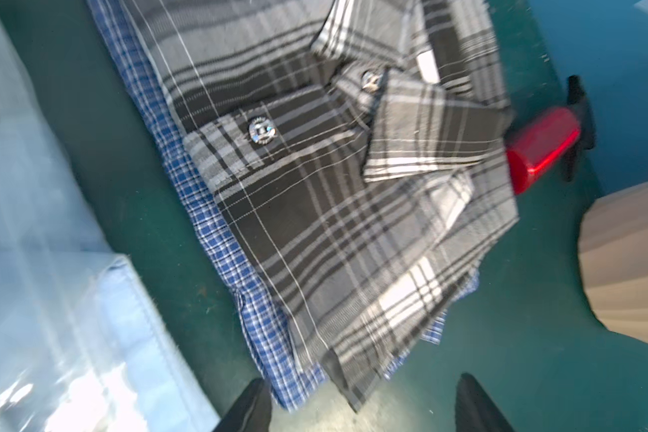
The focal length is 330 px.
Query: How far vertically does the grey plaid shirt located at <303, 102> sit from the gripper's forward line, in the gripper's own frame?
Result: Around 3.9 cm up, I think.
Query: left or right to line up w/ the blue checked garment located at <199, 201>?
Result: Left for the blue checked garment located at <199, 201>.
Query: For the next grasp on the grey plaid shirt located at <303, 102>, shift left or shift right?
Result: That's left.
